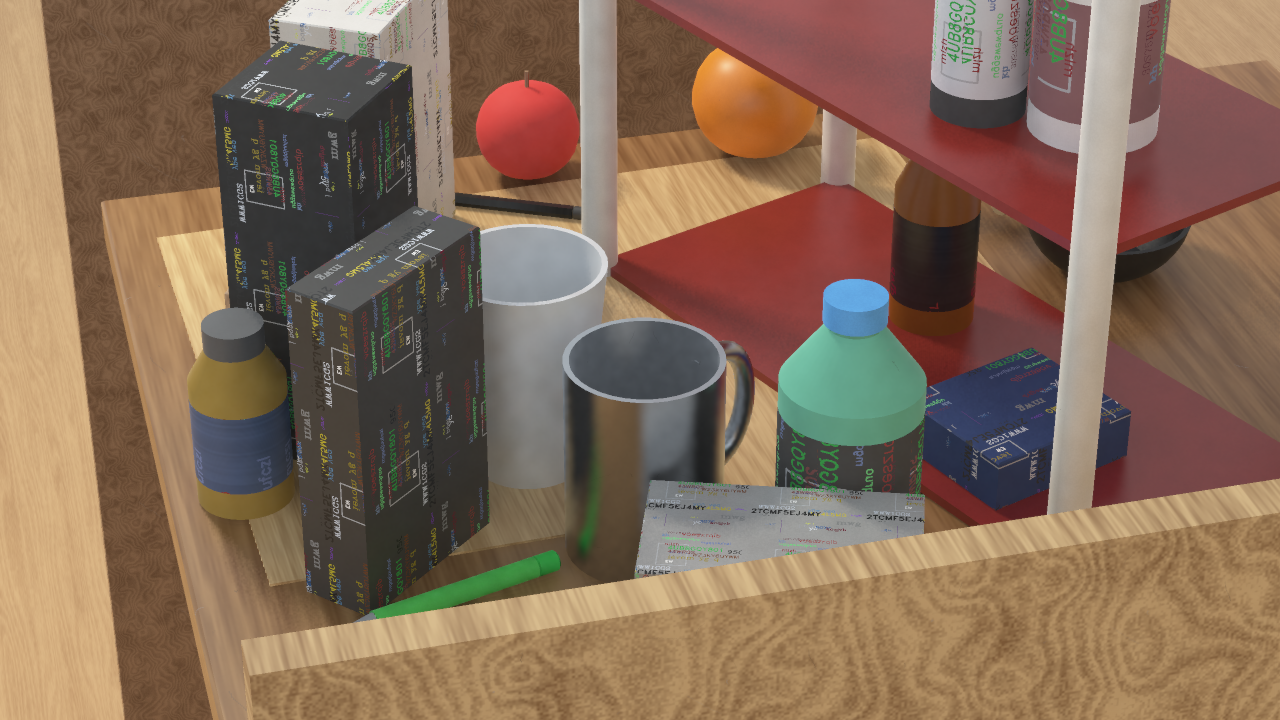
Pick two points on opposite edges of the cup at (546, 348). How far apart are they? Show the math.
True span ≈ 12.9 cm
Edges: (543, 225), (551, 485)
Apparent span = sqrt((551 - 543)^2 + (485 - 225)^2) = 260 px
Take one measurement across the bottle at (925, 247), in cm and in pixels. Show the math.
True span ≈ 4.5 cm
Edges: (892, 245), (977, 251)
Apparent span = sqrt((977 - 892)^2 + (251 - 245)^2) = 85 px
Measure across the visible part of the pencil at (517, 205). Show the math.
True span ≈ 7.6 cm
Edges: (455, 199), (581, 213)
Apparent span = sqrt((581 - 455)^2 + (213 - 199)^2) = 127 px
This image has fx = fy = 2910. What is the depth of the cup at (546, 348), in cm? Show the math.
Depth = focal length * true span / apparent span = 2910 * 12.9 / 260 = 144.4 cm
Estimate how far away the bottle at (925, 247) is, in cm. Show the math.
Depth = focal length * true span / apparent span = 2910 * 4.5 / 85 = 154.1 cm
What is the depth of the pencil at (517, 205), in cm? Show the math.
Depth = focal length * true span / apparent span = 2910 * 7.6 / 127 = 174.1 cm
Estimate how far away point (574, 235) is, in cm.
144.3
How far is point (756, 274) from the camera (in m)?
1.627
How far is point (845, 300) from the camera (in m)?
1.322
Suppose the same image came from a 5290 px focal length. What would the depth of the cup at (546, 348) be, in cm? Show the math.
Depth = focal length * true span / apparent span = 5290 * 12.9 / 260 = 262.5 cm
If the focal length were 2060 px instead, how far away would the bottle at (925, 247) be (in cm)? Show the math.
Depth = focal length * true span / apparent span = 2060 * 4.5 / 85 = 109.1 cm
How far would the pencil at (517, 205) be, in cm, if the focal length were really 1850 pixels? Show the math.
Depth = focal length * true span / apparent span = 1850 * 7.6 / 127 = 110.7 cm
